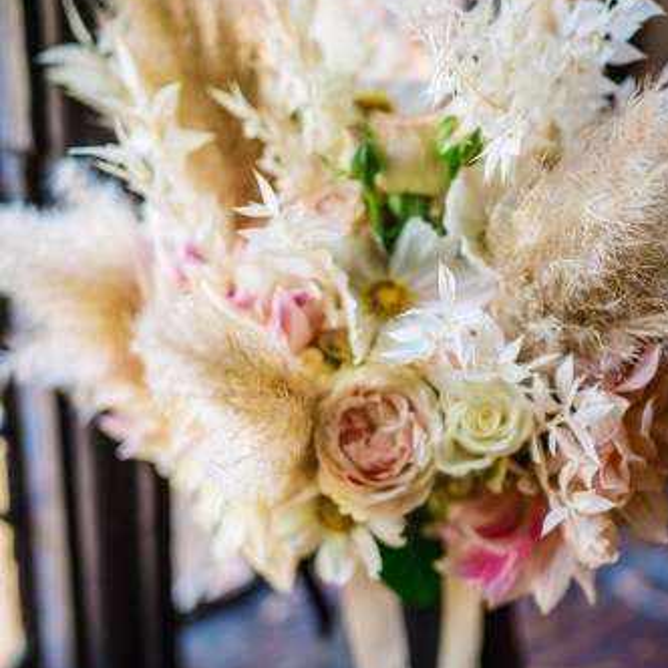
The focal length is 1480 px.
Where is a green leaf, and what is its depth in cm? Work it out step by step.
Position in the image: (413, 564)
Opposite edges: (411, 604), (417, 510)
Apparent size = √((417 - 411)² + (604 - 510)²) = 94 px
Real size ≈ 4.3 cm
Distance from the camera = focal length · real size / apparent size = 1480 · 4.3 / 94 = 67.7 cm
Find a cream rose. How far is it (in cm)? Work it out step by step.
Position in the image: (377, 443)
Opposite edges: (375, 530), (379, 371)
Apparent size = √((379 - 375)² + (530 - 371)²) = 159 px
Real size ≈ 6.6 cm
Distance from the camera = focal length · real size / apparent size = 1480 · 6.6 / 159 = 61.4 cm
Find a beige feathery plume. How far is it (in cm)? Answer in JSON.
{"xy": [172, 59], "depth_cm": 64.8}
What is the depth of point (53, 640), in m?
0.850
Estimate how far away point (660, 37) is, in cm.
99.5
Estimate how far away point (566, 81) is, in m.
0.621
